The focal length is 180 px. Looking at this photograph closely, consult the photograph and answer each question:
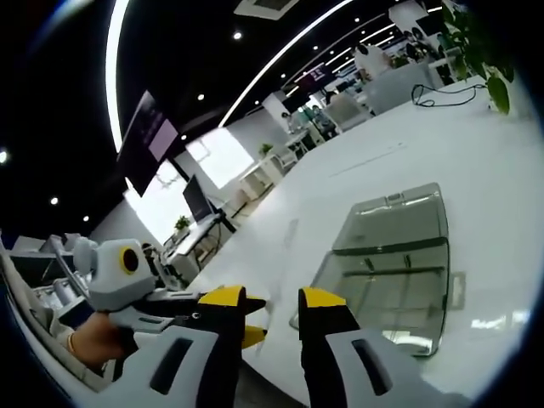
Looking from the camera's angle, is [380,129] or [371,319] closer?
[371,319]

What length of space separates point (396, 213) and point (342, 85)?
6.59m

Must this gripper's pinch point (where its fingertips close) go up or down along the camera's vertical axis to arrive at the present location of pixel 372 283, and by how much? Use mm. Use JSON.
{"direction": "down", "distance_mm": 34}

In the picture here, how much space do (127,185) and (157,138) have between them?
4.38m

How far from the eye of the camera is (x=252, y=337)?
0.10 m

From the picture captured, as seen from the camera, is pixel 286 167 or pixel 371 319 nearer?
pixel 371 319

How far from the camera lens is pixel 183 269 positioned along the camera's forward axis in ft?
8.01

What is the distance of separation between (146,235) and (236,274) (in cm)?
454.9

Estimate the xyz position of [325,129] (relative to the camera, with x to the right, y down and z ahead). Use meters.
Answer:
(1.187, -1.776, 3.689)

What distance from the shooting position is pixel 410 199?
209 millimetres

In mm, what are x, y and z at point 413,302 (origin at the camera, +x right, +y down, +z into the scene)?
(149, 100, 126)

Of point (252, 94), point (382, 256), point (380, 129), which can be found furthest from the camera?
point (252, 94)

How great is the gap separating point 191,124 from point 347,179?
197.00 inches

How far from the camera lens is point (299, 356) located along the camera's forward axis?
0.539ft

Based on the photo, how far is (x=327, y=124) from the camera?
11.833 ft

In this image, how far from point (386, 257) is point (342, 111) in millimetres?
2079

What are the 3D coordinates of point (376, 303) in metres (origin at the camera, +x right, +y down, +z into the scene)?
(0.120, 0.111, 0.160)

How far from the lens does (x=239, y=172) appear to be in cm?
528.8

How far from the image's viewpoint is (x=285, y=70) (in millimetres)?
4228

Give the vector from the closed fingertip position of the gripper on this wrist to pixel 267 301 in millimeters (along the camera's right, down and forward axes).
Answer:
(-14, 110, 172)

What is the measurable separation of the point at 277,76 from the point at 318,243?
572.0cm

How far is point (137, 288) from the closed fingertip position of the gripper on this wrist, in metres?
0.14

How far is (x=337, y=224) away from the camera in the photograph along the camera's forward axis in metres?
0.35

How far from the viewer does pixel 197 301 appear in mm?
154

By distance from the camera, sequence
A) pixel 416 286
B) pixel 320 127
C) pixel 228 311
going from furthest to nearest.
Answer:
pixel 320 127
pixel 416 286
pixel 228 311

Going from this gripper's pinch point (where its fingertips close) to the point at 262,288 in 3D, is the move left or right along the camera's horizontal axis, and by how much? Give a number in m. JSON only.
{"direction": "left", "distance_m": 0.026}

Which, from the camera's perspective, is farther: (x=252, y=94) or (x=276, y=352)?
(x=252, y=94)
